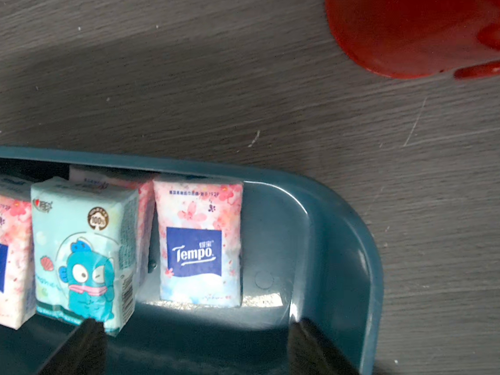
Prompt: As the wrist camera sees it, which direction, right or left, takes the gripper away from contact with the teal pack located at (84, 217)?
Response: Right.

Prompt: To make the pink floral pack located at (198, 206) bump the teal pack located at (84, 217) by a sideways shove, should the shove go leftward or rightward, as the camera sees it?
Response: Leftward.

